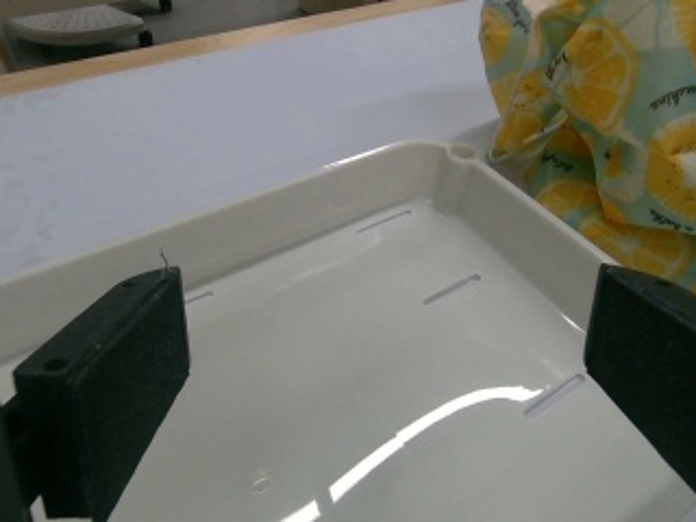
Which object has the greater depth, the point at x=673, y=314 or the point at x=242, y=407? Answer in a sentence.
I'd go with the point at x=242, y=407.
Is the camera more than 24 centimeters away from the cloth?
No.
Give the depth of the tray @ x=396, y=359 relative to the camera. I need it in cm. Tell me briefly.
20 centimeters or so.
